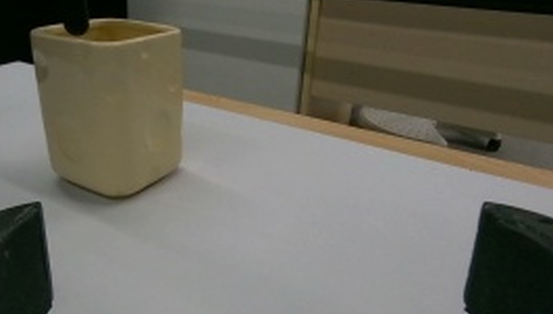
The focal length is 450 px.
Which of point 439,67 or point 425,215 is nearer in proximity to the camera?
point 425,215

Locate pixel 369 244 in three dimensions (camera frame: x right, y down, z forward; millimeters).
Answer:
(56, 54, 286)

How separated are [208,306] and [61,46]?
178 millimetres

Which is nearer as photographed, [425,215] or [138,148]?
[138,148]

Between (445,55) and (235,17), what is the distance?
68.8cm

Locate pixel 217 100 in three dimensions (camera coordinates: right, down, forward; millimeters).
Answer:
(-78, -72, 587)

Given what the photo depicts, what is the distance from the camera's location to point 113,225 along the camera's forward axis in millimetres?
278

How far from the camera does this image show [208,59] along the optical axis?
5.621 ft

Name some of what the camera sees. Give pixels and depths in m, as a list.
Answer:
- cup (109, 102): 0.272 m

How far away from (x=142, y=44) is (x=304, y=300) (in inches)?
7.02

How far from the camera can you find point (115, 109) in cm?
27.5

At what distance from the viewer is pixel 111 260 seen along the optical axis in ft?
0.802

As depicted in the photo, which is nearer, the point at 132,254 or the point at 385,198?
the point at 132,254

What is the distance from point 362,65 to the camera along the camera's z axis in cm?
150.9

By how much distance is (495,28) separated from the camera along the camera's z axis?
1.313 metres

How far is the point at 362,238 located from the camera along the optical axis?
0.292 meters

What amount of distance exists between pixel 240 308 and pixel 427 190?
19.8 centimetres

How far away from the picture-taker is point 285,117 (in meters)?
0.554
